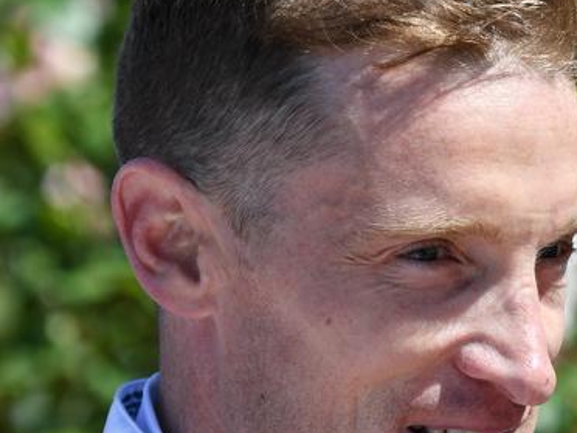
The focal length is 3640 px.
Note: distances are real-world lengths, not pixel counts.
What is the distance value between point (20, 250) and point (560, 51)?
3.61m

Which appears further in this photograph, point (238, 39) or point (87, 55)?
point (87, 55)

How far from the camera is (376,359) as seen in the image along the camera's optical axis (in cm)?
292

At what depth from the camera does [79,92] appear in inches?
261

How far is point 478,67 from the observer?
2.97 metres

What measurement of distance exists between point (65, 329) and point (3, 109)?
1.36ft

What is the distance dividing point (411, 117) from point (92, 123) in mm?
3614

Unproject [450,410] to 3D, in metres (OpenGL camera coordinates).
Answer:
(0.13, -0.16, -2.93)

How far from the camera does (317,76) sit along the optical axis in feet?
9.74

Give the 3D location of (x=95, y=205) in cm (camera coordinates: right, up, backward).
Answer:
(-35, 2, -664)

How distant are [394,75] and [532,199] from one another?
15 centimetres

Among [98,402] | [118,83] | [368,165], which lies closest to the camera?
[368,165]

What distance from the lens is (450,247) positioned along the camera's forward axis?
294 centimetres

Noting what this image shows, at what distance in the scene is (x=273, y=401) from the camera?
303cm

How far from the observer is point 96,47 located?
22.1 feet

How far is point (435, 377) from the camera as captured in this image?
291 cm

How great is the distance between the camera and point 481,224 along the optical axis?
9.55 ft

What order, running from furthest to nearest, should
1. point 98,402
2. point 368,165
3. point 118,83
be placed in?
1. point 98,402
2. point 118,83
3. point 368,165

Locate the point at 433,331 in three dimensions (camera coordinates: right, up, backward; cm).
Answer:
(12, -9, -292)

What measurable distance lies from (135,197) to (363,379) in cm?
35

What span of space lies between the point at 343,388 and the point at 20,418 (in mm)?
3593

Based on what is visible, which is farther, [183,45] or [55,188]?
[55,188]

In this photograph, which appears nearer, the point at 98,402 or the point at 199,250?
the point at 199,250
